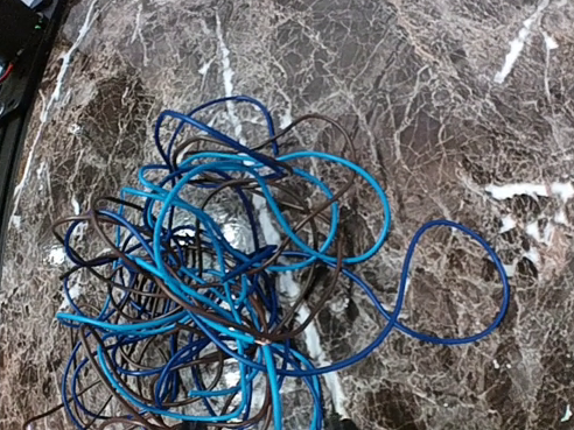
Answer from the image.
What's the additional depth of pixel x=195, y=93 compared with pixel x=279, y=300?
2.2 in
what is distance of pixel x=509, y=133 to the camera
5.9 in
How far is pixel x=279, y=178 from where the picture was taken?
6.9 in
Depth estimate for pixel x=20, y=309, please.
8.4 in
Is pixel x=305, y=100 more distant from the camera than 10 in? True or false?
false
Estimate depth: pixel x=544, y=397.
4.5 in
